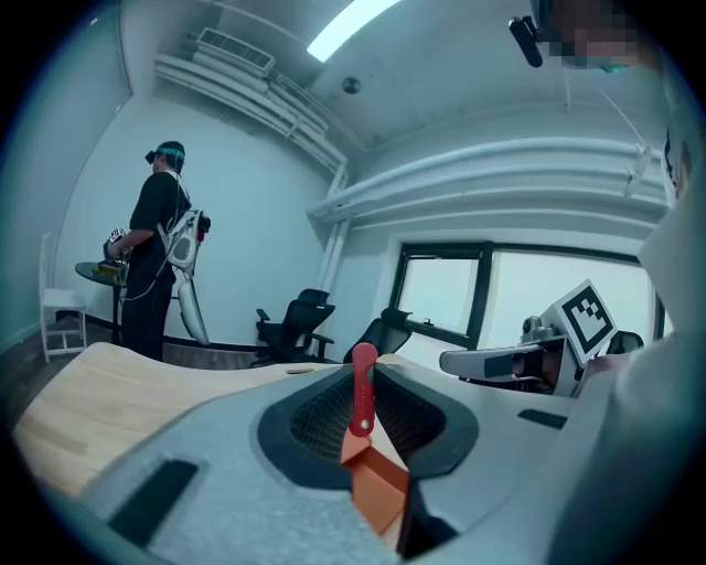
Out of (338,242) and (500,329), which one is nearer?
(500,329)

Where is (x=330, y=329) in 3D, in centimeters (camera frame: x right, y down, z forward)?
(-33.3, 58.5, 202.8)

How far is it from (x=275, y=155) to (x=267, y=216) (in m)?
0.850

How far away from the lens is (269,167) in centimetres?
168.9

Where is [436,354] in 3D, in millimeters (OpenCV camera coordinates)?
(737, 673, 1401)

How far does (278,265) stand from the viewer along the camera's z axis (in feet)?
6.386

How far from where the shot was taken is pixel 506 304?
1.098 metres

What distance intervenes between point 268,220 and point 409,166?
64.20 inches

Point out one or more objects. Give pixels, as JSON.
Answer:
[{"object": "knife", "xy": [361, 390]}, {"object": "box", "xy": [381, 491]}]

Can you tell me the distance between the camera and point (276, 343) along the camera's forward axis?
1410 millimetres

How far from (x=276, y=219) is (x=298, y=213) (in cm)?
32.0

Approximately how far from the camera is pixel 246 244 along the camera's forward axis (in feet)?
5.425

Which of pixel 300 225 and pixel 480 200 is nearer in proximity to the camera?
pixel 480 200

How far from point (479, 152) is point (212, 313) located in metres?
2.648

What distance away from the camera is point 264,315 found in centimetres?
153.9

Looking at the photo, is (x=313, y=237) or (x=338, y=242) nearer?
(x=338, y=242)

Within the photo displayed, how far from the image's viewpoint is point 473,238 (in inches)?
50.92

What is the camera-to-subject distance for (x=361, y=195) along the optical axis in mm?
1510
